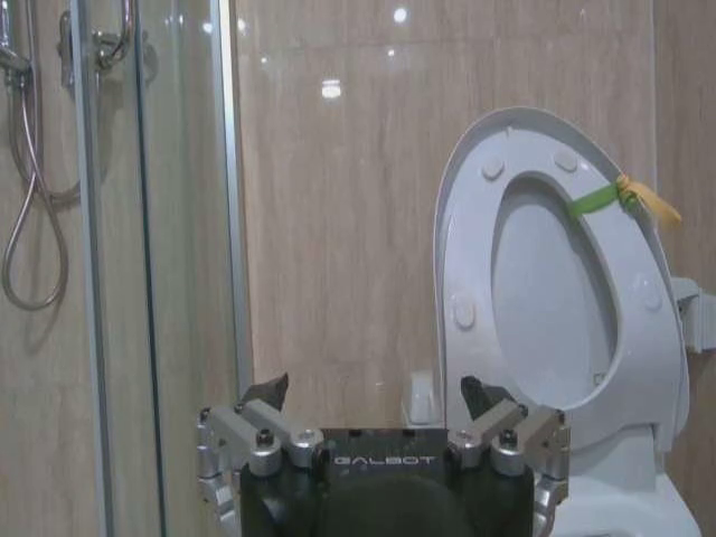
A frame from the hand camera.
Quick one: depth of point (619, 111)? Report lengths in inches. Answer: 36.3 inches
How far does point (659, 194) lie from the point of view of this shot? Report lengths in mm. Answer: 915 millimeters
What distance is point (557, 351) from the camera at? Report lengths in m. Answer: 0.627 meters
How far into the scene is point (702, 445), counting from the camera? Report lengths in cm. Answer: 82.4 centimeters
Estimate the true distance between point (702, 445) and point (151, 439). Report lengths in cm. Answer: 112.6 centimeters
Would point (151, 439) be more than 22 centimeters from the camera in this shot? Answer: yes
